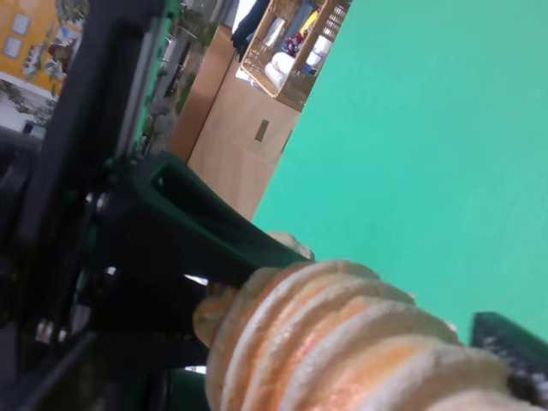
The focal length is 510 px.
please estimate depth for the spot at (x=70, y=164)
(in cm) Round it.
Looks like 15 cm.
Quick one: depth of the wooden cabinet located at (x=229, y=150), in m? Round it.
Maybe 3.35 m.
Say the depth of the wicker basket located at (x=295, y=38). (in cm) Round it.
About 149 cm.
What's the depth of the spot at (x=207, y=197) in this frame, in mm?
Roughly 196 mm.
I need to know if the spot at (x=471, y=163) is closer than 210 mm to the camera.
Nope.
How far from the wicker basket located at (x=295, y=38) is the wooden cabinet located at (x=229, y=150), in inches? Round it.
That's roughly 75 in.
